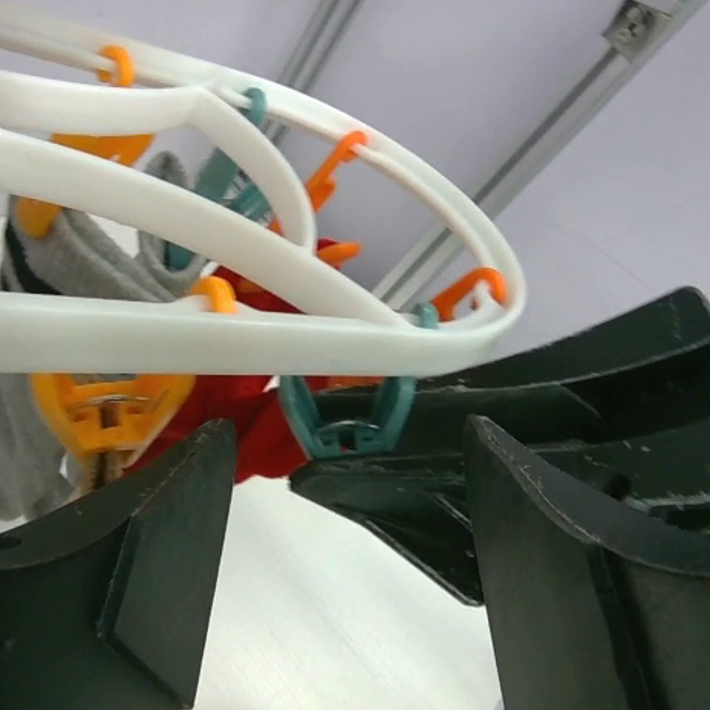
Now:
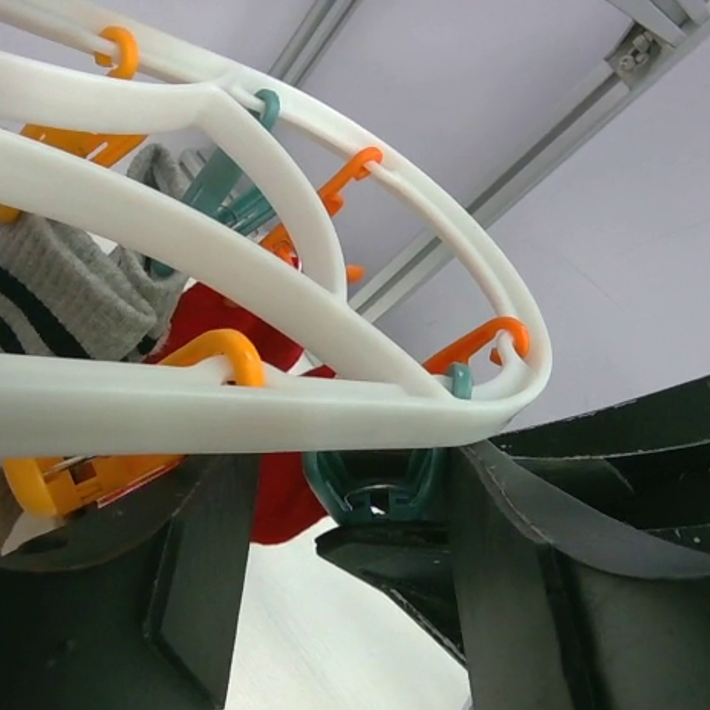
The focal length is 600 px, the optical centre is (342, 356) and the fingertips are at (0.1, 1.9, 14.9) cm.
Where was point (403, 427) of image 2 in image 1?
[360, 351]
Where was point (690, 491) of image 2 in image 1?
[654, 410]
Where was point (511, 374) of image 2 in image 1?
[483, 313]
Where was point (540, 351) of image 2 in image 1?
[515, 292]
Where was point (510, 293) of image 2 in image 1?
[491, 248]
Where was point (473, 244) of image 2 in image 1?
[456, 208]
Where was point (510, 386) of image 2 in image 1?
[478, 322]
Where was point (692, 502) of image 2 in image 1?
[656, 420]
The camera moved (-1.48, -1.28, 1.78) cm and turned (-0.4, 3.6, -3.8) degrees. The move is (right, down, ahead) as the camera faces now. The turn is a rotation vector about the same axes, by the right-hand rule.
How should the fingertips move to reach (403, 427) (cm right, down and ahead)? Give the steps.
Match in image 1: (360, 351)
Lens distortion: small
Without the rotation = (360, 351) rotated by (0.4, -3.6, 3.8) degrees = (323, 347)
Shift in x = 323 - 403 = -80 px
Pixels from centre = 323 - 342 = -19 px
Depth = (focal length * move right - pixels from centre * move ahead) / shift = (600 * (-1.48) - (-19) * 1.78) / (-80) = (-888 - (-33.82)) / (-80) = -854.18 / (-80) = 10.7 cm
Right of the camera = (x - centre x) * depth / focal length = (403 - 342) * 10.7 / 600 = 1.1 cm
Down from the camera = (y - centre y) * depth / focal length = (427 - 356) * 10.7 / 600 = 1.3 cm
From the fingertips = (right, down, depth) - fingertips = (1.1, 1.3, 10.7) - (0.1, 1.9, 14.9) = (1.0, -0.6, -4.2) cm
Between the fingers? no
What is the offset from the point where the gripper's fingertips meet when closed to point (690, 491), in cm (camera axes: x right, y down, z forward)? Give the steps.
Match in image 1: (654, 410)
Lens distortion: small
Without the rotation = (654, 410) rotated by (0.4, -3.6, 3.8) degrees = (603, 423)
Shift in x = 603 - 690 = -87 px
Pixels from centre = 603 - 342 = 261 px
Depth = (focal length * move right - pixels from centre * move ahead) / shift = (600 * (-1.48) - 261 * 1.78) / (-87) = (-888 - 464.58) / (-87) = -1352.58 / (-87) = 15.5 cm
Right of the camera ≈ 9.1 cm
Down from the camera ≈ 3.6 cm
From the fingertips = (right, down, depth) - fingertips = (9.1, 3.6, 15.5) - (0.1, 1.9, 14.9) = (9.0, 1.7, 0.6) cm
Between the fingers? no
